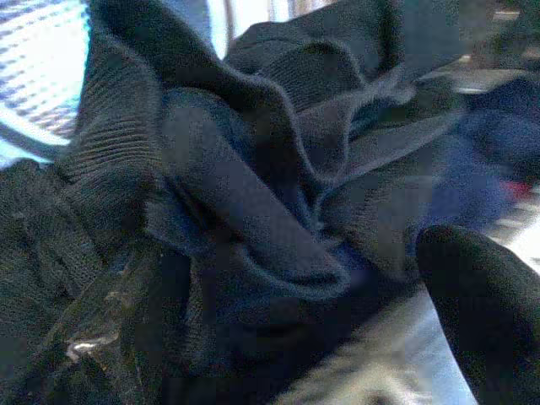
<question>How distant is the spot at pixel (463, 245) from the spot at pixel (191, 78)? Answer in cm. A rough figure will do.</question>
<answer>8</answer>
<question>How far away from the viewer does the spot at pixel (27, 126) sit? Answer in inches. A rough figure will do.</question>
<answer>18</answer>
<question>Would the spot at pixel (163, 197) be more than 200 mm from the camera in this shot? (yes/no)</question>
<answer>No</answer>
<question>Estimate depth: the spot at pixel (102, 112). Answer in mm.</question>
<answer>82</answer>
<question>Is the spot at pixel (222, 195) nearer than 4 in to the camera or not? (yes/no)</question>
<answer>Yes</answer>
